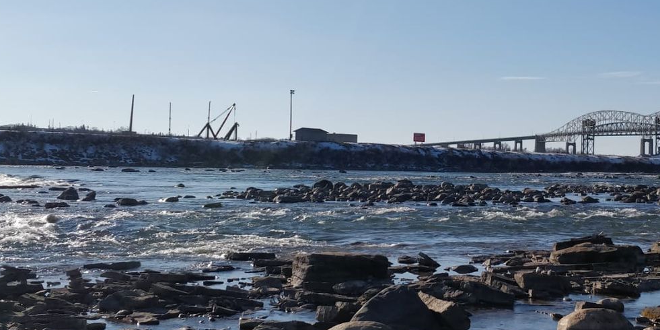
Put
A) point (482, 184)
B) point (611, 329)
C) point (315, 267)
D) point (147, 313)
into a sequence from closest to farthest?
1. point (611, 329)
2. point (147, 313)
3. point (315, 267)
4. point (482, 184)

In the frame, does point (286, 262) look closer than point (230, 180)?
Yes

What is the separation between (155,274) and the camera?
1615 cm

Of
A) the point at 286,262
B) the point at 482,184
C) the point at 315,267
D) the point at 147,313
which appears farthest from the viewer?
the point at 482,184

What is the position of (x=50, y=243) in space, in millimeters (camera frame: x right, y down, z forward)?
(-7056, 1979, 23145)

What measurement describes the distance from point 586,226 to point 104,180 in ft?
133

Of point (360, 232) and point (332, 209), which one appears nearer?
point (360, 232)

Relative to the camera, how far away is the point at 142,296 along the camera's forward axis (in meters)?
13.6

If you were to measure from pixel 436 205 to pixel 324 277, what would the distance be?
961 inches

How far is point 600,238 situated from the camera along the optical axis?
2026 cm

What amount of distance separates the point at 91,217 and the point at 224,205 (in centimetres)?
781

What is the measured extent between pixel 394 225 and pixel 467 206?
1072cm

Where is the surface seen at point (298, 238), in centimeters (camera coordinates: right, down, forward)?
(-86, 208, 2497)

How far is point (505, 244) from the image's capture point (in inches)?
940

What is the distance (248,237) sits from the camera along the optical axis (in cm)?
2510

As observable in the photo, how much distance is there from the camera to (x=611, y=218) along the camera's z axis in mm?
32776

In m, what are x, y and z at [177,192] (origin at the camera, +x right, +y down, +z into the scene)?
(-8.00, 1.42, 47.47)

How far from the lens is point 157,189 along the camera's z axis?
49858 millimetres

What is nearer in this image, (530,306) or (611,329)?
(611,329)

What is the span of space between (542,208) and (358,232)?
14.3m

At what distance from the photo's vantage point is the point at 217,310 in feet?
41.8

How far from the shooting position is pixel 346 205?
131 ft

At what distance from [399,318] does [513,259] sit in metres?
8.63
